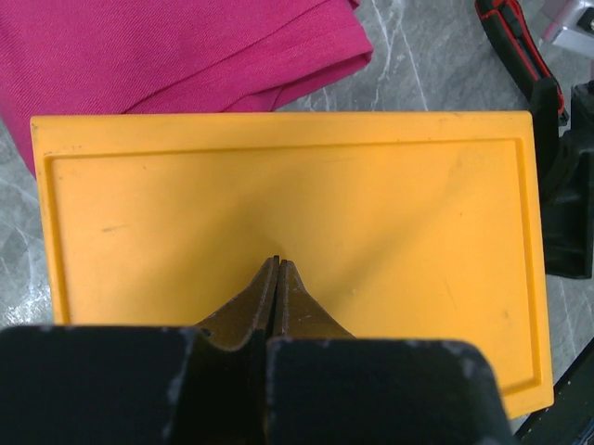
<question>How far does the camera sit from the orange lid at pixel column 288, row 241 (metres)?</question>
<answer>approximately 0.156 metres</answer>
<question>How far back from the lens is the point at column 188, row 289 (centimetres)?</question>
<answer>approximately 14.5 centimetres</answer>
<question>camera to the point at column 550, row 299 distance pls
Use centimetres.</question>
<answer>approximately 39.7 centimetres</answer>
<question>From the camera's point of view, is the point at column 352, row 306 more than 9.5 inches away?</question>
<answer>no</answer>
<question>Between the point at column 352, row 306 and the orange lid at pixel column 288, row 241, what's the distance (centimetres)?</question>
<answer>approximately 4.2 centimetres</answer>
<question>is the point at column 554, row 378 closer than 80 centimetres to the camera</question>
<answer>yes</answer>
